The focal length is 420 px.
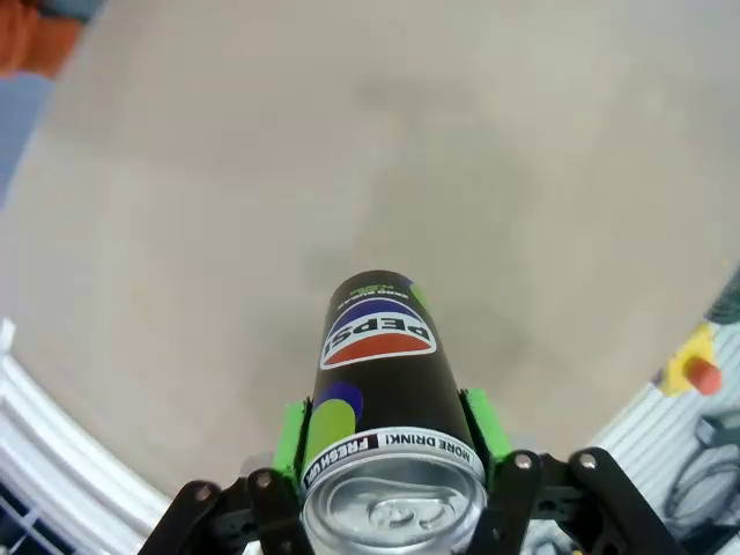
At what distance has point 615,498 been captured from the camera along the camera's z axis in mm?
83

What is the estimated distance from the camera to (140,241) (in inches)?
11.95

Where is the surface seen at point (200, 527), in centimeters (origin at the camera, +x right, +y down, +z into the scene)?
(-4.4, 5.7, 8.7)

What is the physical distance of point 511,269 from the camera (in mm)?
300

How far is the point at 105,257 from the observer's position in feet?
1.01

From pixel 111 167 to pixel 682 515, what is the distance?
96.0cm

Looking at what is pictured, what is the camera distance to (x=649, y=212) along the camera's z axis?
0.28 meters

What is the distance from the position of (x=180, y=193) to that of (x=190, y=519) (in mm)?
269

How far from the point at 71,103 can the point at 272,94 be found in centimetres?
19.7

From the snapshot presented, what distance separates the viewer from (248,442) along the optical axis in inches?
13.95

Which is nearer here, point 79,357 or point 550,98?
point 550,98

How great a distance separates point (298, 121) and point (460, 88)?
4.62 inches

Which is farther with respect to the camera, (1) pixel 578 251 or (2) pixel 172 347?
(2) pixel 172 347

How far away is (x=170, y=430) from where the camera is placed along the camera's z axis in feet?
1.17

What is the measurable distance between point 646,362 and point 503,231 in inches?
7.22

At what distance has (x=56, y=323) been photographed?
330 millimetres

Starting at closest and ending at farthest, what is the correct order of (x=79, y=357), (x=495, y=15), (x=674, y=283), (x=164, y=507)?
1. (x=495, y=15)
2. (x=674, y=283)
3. (x=79, y=357)
4. (x=164, y=507)

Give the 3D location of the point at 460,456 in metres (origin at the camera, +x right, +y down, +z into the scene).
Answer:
(0.021, 0.040, 0.101)

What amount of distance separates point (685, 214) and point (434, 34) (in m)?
0.25

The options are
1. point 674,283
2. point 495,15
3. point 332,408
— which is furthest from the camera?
point 674,283

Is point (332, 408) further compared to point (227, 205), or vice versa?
point (227, 205)

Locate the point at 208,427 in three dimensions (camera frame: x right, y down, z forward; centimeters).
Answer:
(-15.6, 11.7, 35.2)

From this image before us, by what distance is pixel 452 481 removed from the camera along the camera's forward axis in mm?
100
